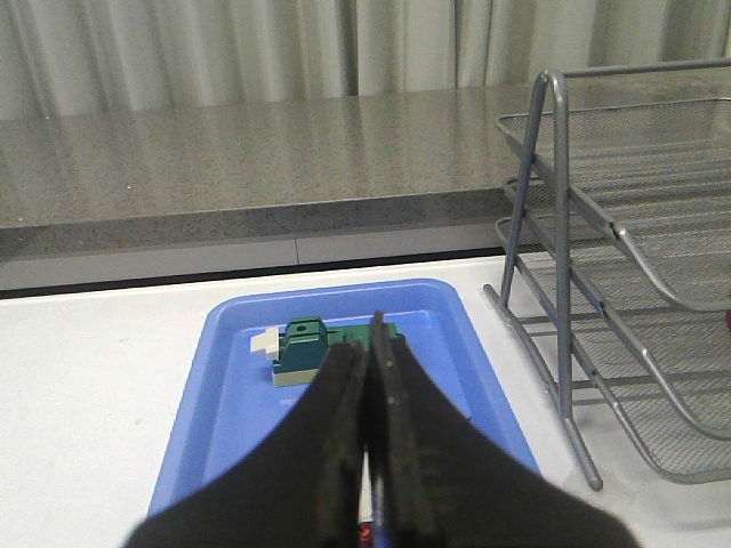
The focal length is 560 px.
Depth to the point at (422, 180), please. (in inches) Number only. 28.1
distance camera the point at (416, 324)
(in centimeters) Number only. 59.2
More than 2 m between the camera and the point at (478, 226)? No
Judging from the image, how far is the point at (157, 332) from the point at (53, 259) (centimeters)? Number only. 18.5
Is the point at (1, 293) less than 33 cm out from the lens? No
